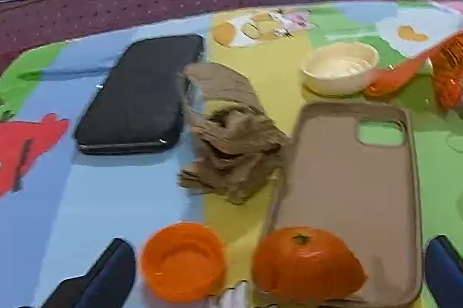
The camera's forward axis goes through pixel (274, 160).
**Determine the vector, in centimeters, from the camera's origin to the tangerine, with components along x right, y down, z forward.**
(1.2, 4.7, 13.3)

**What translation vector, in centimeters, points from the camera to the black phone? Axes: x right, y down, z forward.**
(-10.1, -3.4, 26.6)

